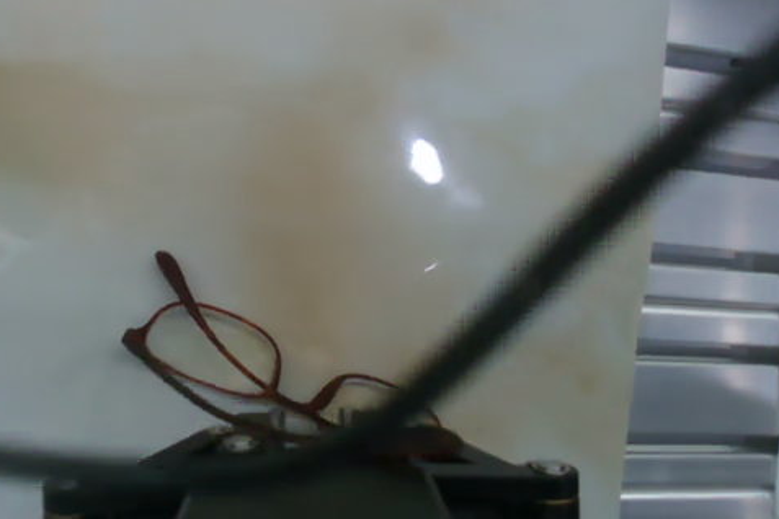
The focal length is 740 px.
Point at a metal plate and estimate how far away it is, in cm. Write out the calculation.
Pixel: (738, 214)
Edges: (745, 249), (752, 178)
Size in pixels = √((752 - 745)² + (249 - 178)²) = 71 px
Real size ≈ 3.0 cm
Depth = focal length × real size / size in pixels = 740 × 3.0 / 71 = 31.3 cm
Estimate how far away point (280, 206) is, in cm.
26.2
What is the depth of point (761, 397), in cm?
32.0
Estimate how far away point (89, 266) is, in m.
0.250
